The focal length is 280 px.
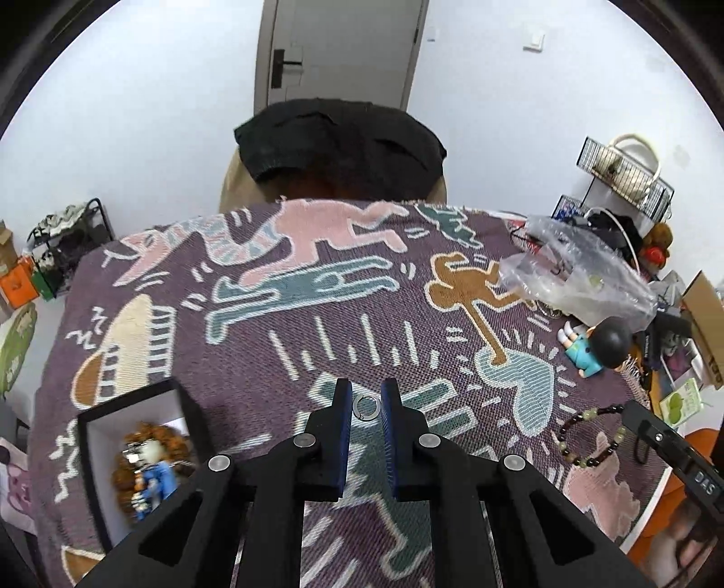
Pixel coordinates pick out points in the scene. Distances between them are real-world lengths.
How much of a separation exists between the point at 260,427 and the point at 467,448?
0.566 ft

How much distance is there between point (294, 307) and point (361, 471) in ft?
0.577

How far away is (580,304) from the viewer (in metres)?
0.274

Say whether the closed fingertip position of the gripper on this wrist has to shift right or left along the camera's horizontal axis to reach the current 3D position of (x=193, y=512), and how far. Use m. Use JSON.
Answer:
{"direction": "left", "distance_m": 0.044}

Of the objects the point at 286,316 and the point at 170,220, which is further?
the point at 170,220

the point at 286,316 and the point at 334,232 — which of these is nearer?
the point at 286,316

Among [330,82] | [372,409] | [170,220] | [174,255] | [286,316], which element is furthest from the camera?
[170,220]

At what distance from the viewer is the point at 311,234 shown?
0.375 m

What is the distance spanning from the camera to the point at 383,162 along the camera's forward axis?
527 mm

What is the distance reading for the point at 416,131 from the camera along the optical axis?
53.8cm

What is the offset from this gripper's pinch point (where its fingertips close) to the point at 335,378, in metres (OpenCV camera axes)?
(-0.025, 0.021, 0.109)

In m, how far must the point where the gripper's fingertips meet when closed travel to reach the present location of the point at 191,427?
0.116

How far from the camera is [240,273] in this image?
0.310 meters

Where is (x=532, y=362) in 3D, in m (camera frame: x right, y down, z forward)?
(0.196, 0.055, 0.280)

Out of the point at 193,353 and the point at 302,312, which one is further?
the point at 302,312

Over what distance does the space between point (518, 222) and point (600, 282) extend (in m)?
0.261

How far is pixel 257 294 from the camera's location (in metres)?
0.291

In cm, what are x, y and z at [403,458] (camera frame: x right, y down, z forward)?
(1.1, 4.2, 7.4)

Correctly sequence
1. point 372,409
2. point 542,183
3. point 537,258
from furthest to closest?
point 542,183 > point 537,258 > point 372,409

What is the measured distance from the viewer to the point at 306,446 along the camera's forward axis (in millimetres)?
75

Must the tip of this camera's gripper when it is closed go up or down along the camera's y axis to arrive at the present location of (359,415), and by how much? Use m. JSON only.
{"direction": "down", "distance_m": 0.048}

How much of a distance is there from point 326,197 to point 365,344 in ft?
1.414

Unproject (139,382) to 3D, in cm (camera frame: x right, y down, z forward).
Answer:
(-21.4, 6.5, 19.6)

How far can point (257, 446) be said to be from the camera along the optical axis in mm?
188

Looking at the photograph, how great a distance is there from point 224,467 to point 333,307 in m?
0.237

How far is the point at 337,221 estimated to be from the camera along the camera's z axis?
0.396 meters

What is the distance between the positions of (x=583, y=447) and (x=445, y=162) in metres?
1.336
